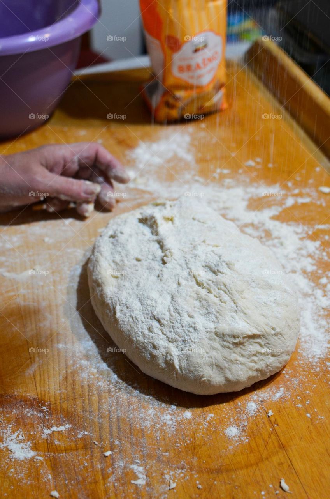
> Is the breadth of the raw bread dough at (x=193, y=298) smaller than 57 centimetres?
yes
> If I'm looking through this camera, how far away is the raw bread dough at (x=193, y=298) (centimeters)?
~70.0 centimetres
